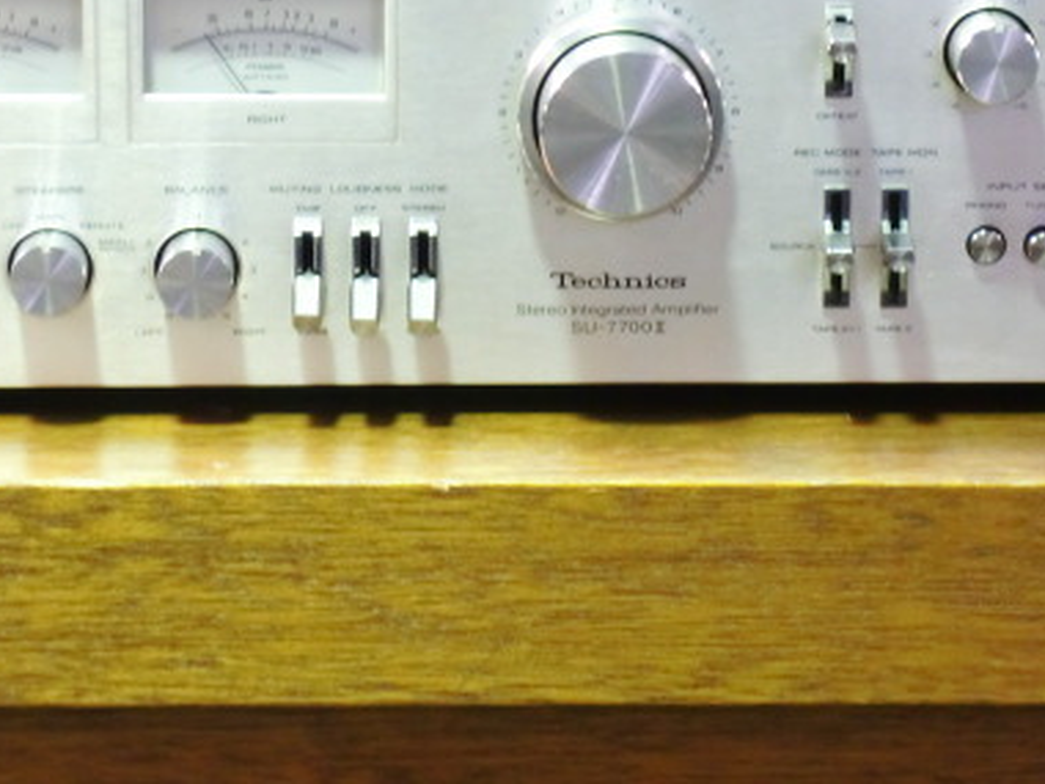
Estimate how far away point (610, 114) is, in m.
1.517
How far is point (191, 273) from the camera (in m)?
1.535
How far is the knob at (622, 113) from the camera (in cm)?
153.1
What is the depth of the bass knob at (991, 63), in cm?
161.1
